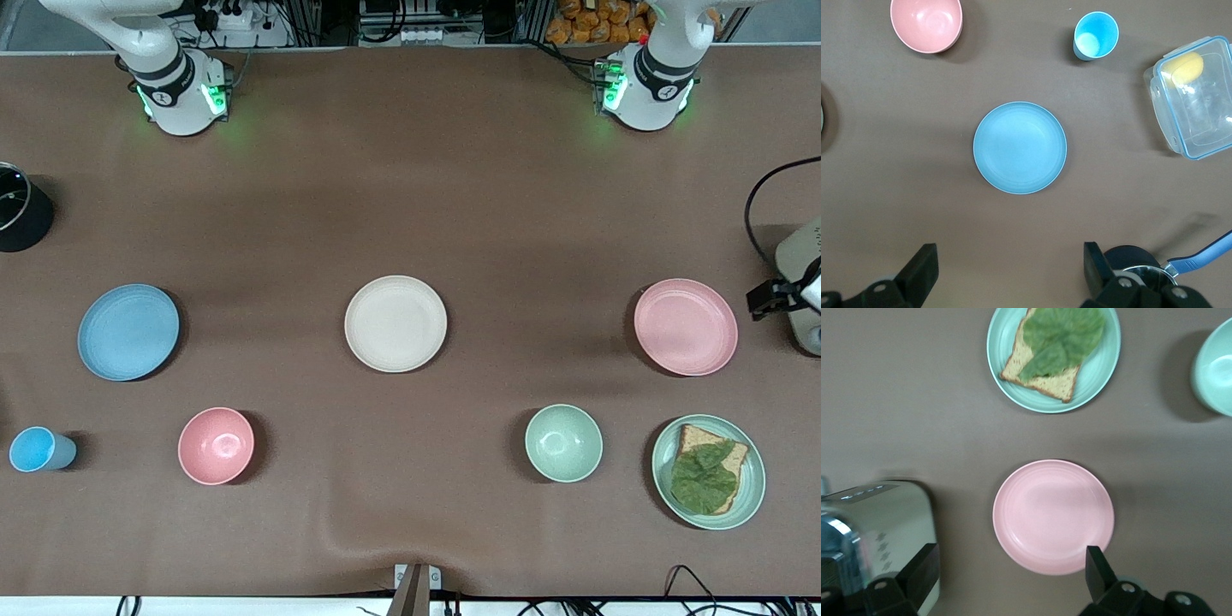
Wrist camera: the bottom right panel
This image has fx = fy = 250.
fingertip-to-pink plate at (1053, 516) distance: 0.274 metres.
